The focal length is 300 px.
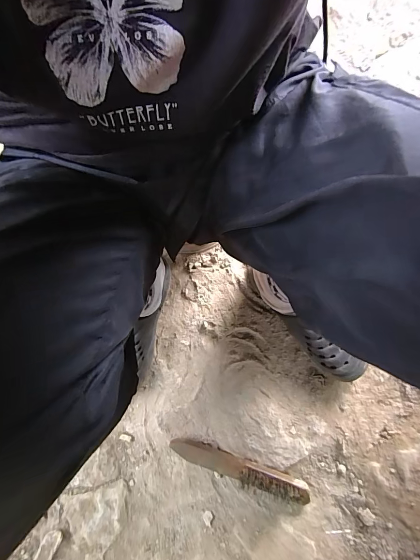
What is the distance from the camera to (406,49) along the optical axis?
27.05 inches

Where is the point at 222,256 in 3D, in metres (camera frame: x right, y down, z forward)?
(0.024, -0.047, 0.601)

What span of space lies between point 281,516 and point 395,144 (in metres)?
0.538

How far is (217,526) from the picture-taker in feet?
1.556

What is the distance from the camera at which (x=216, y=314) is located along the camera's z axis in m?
0.581

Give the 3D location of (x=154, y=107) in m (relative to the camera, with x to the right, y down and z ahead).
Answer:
(-0.042, -0.130, 0.229)

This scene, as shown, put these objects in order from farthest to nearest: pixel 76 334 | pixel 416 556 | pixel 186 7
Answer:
pixel 416 556 > pixel 76 334 > pixel 186 7

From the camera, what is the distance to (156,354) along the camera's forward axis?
0.566 metres

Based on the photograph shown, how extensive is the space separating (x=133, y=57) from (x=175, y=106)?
0.041 metres

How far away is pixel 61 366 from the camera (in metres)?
0.226

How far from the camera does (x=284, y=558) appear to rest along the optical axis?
44.9 centimetres

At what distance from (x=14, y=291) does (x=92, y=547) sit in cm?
47.6

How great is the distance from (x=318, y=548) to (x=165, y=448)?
10.68 inches

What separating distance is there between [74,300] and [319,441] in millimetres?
455

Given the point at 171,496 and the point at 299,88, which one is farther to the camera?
the point at 171,496

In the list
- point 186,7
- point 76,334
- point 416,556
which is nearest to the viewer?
point 186,7

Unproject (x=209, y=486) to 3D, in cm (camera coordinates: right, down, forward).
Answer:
(0.0, 33.7, 49.7)

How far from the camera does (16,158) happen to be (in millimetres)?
307

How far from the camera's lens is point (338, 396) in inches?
20.42

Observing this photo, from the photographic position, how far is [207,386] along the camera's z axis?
548 millimetres

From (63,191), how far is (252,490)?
48.8 centimetres

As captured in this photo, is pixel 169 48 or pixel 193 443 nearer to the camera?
pixel 169 48

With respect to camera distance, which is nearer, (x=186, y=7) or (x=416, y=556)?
(x=186, y=7)
